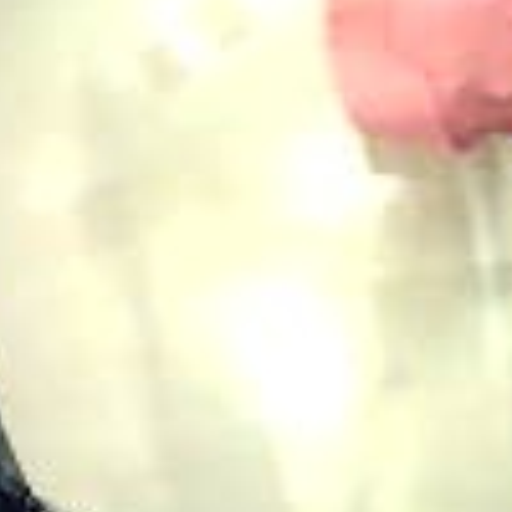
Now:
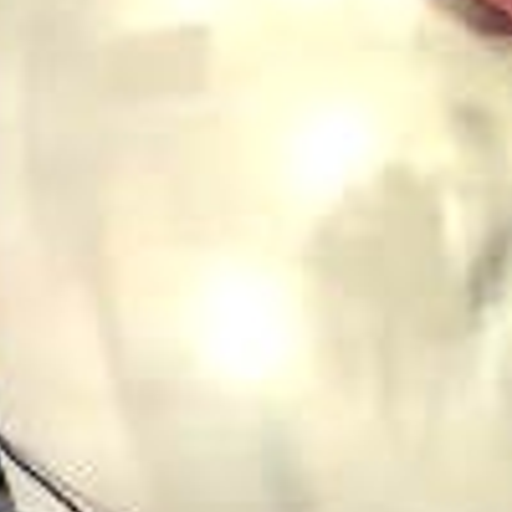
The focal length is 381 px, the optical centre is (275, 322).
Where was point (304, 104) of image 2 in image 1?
[208, 243]
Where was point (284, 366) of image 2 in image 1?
[239, 450]
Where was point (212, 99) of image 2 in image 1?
[140, 248]
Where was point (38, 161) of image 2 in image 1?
[29, 306]
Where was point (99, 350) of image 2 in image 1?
[106, 447]
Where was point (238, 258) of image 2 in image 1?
[186, 373]
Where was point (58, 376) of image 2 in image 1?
[82, 467]
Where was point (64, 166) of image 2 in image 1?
[48, 310]
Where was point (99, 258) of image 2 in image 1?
[90, 379]
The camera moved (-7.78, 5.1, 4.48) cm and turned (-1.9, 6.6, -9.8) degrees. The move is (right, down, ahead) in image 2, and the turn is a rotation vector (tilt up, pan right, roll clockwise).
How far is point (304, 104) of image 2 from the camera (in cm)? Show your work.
In image 1: (208, 243)
Lens distortion: too large to triangulate
Depth ≈ 19.3 cm
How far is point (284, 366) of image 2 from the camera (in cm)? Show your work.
In image 1: (239, 450)
Lens distortion: small
Without the rotation = (239, 450) rotated by (1.9, -6.6, 9.8) degrees = (174, 427)
Disparity in x = 174 - 284 = -110 px
Pixels from centre = 174 - 275 = -101 px
Depth = (focal length · move right - pixels from centre · move ahead) / disparity = (381 · (-7.78) - (-101) · 4.48) / (-110) = (-2964.18 - (-452.48)) / (-110) = -2511.7 / (-110) = 22.8 cm
